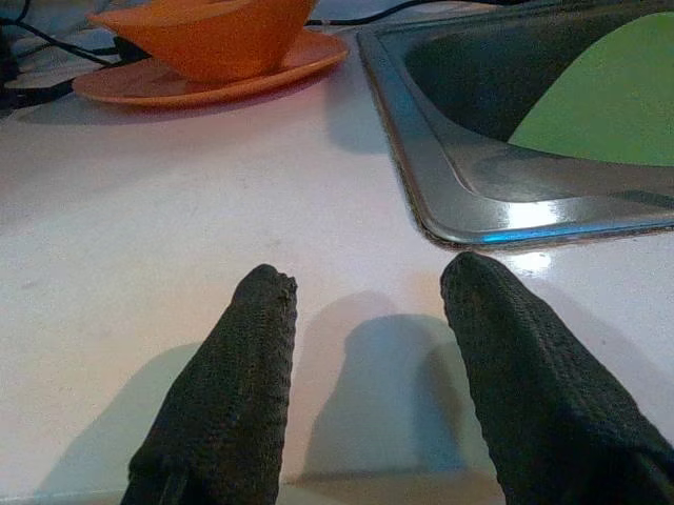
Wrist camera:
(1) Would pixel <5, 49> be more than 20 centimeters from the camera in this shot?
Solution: yes
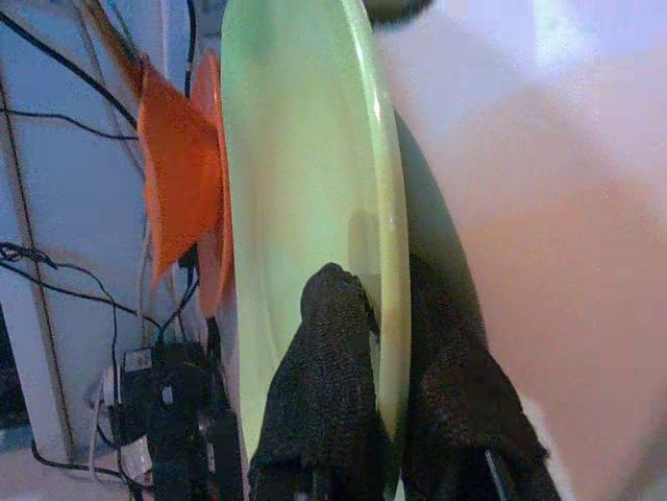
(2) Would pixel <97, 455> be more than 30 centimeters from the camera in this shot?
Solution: yes
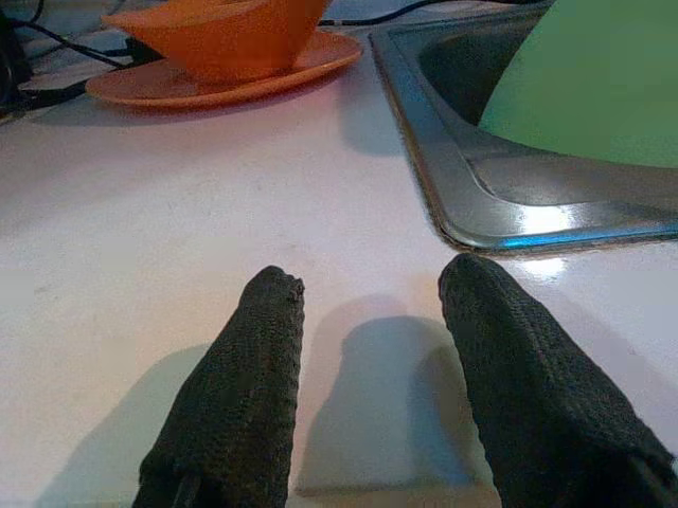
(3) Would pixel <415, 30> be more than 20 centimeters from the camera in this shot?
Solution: yes
